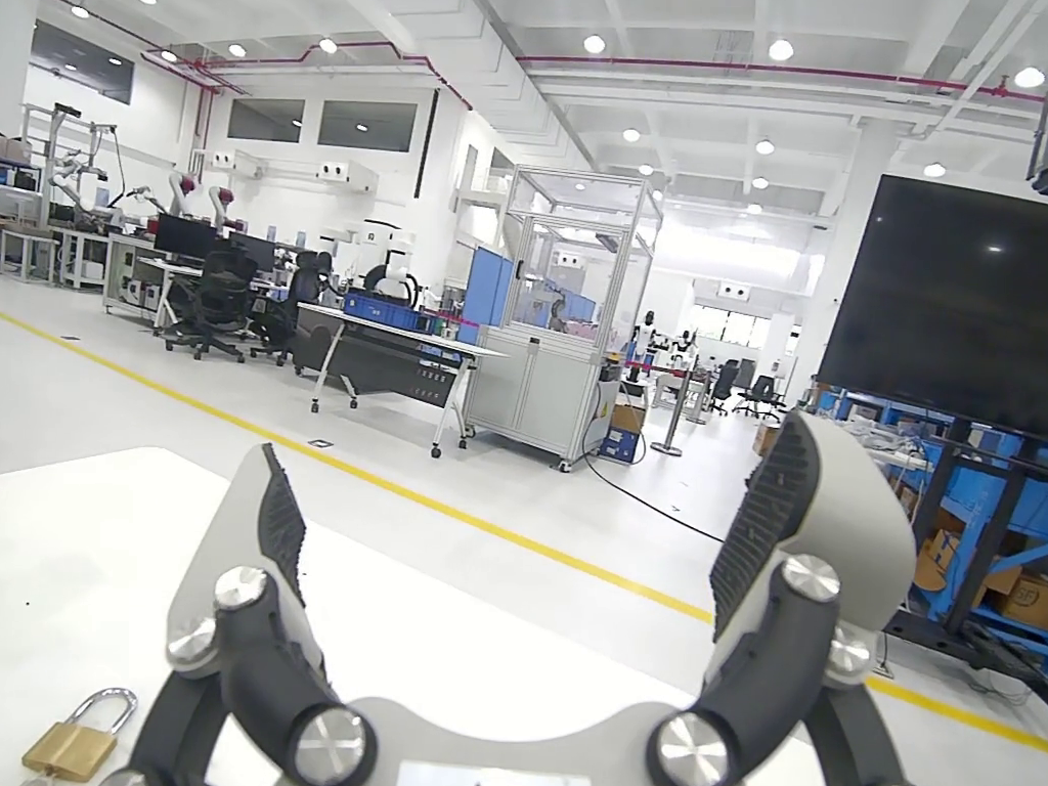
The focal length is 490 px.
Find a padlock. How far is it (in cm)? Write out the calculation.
Location: (73, 750)
Endpoints: (49, 775), (129, 690)
Size in the image = sqrt((129 - 49)^2 + (775 - 690)^2) = 117 px
True size: about 7.3 cm
Depth = focal length * true size / size in the image = 490 * 7.3 / 117 = 30.6 cm
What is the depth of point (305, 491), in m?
2.494
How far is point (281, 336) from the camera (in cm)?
552.0
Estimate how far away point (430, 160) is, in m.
6.858
